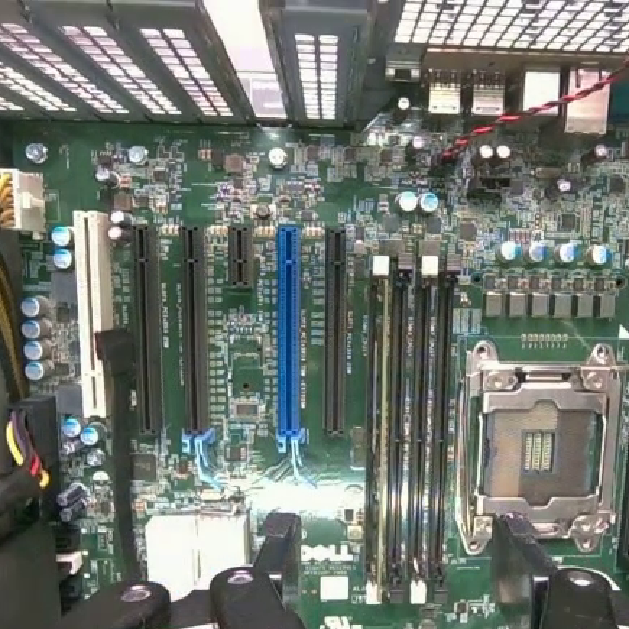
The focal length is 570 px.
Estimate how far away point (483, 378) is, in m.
0.261
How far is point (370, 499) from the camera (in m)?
0.269
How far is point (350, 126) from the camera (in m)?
0.245
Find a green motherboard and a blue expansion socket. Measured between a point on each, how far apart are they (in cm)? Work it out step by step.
Green motherboard: at (349, 307), depth ≈ 25.7 cm
Blue expansion socket: at (288, 232), depth ≈ 24.5 cm
Offset in the image plane ≈ 4.1 cm
Depth offset = 25.7 - 24.5 = 1.2 cm
Straight-line distance = √(offset in the image plane² + depth offset²) = √(4.1² + 1.2²) = 4.3 cm
